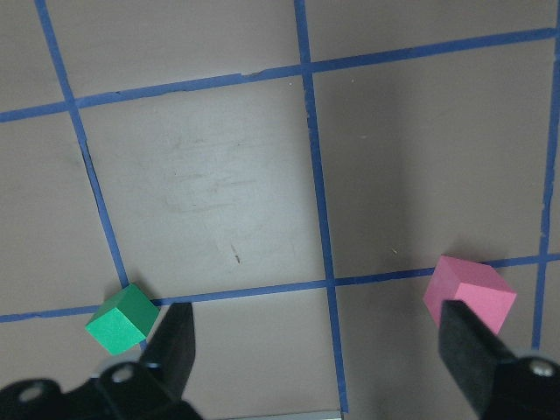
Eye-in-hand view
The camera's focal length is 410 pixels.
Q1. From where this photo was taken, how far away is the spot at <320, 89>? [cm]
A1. 40.0

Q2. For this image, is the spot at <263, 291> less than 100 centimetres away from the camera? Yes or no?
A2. Yes

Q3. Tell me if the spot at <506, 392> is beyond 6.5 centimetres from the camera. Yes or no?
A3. Yes

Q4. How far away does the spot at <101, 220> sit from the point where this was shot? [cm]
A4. 45.2

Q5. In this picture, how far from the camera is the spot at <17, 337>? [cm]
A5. 50.7

